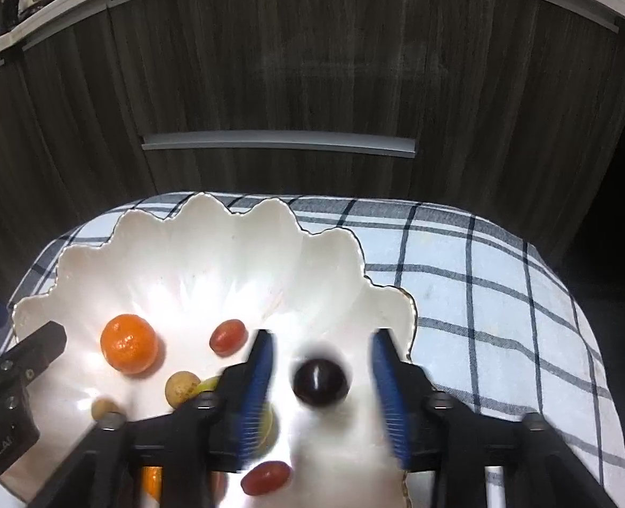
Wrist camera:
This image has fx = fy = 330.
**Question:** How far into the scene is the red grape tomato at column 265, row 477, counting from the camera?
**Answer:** Roughly 15.1 cm

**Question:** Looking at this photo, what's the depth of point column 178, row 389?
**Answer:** Roughly 18.2 cm

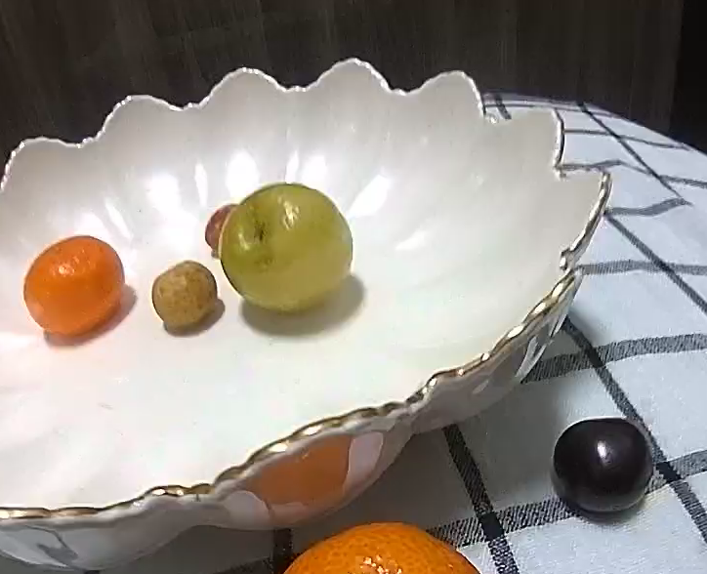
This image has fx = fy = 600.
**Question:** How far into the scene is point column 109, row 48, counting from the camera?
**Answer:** Roughly 60.9 cm

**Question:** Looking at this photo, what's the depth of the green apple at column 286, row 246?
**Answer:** Roughly 20.4 cm

